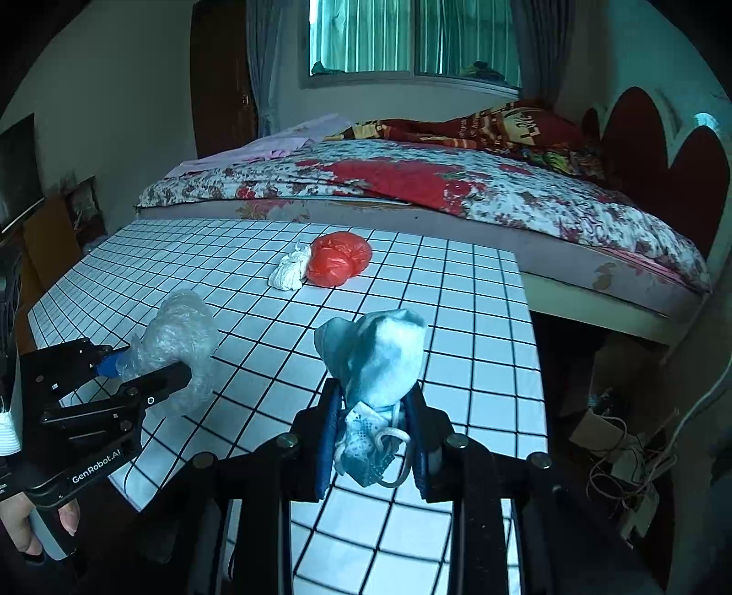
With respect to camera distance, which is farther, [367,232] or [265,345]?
[367,232]

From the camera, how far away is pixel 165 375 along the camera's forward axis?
0.431ft

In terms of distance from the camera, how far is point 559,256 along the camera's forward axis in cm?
47.5

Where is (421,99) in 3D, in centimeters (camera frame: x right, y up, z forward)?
(34.6, 142.3, 142.8)

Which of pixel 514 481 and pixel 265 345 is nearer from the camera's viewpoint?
pixel 514 481

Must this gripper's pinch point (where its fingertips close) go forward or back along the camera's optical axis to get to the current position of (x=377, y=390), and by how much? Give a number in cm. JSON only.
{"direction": "back", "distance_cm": 3.5}

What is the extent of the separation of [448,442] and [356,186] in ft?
1.82

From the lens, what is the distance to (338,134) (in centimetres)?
116.1

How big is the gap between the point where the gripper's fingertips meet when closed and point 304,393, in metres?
0.13

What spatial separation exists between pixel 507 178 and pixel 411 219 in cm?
31.4

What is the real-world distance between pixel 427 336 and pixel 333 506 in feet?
0.63

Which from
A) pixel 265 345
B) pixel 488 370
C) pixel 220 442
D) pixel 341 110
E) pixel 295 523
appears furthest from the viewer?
pixel 341 110

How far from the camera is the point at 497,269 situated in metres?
0.40

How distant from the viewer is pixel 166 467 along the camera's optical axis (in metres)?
0.17

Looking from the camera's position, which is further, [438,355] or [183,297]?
[438,355]

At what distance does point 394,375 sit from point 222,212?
740mm

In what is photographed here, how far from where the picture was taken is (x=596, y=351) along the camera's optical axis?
66.7cm

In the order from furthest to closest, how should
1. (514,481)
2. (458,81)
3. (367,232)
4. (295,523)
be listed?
1. (458,81)
2. (367,232)
3. (295,523)
4. (514,481)

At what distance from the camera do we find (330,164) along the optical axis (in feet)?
1.98

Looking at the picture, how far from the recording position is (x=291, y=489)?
0.219 ft

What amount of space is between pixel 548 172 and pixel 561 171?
0.454ft

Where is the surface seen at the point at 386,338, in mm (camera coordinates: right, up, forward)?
(6, -8, 90)

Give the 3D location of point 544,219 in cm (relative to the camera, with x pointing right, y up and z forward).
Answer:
(34.4, 18.6, 45.0)

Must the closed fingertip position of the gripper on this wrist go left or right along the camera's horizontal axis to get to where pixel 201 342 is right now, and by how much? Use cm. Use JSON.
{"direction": "left", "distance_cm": 10.5}

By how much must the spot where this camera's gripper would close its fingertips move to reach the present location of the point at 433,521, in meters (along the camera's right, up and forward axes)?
(0.044, -0.106, 0.024)

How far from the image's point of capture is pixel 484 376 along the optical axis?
250 mm

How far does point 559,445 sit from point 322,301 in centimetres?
71.2
